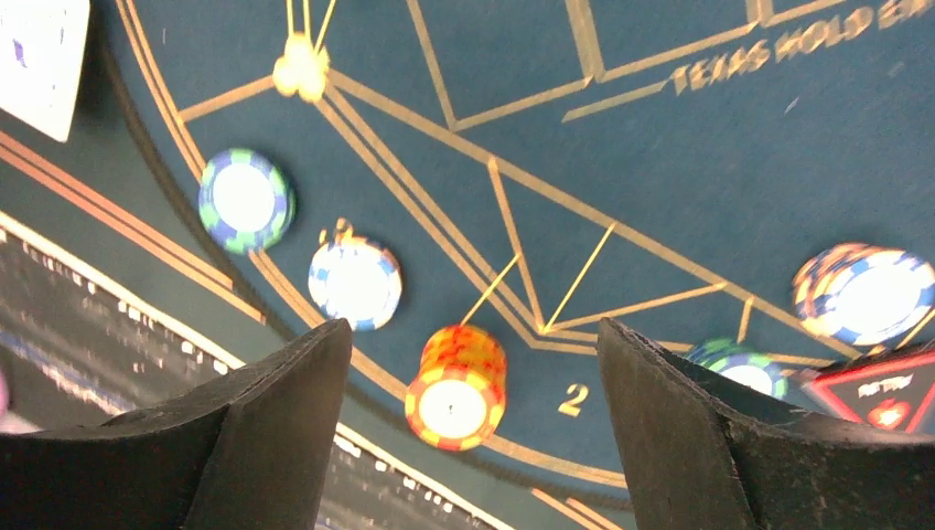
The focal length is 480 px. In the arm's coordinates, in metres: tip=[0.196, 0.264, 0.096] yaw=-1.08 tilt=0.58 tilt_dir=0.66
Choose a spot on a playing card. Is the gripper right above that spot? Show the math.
Playing card: at (43, 24)
Where the gripper would land: (491, 286)
Offset right in the image ≈ -0.177 m
Offset up in the image ≈ 0.112 m
Image right, in the arm's axes = (cos(yaw), sin(yaw)) = (cos(-1.08), sin(-1.08)) = (0.471, -0.882)
Image up, in the arm's axes = (-sin(yaw), cos(yaw)) = (0.882, 0.471)
Move = offset right × image right + offset up × image up = -0.177 × (0.471, -0.882) + 0.112 × (0.882, 0.471) = (0.015, 0.209) m
Goal = tip + move = (0.196, 0.264) + (0.015, 0.209) = (0.211, 0.473) m
Distance to move = √(0.015² + 0.209²) = 0.210 m
Lined up (within 0.02 m)? 0.210 ≥ 0.02, so no
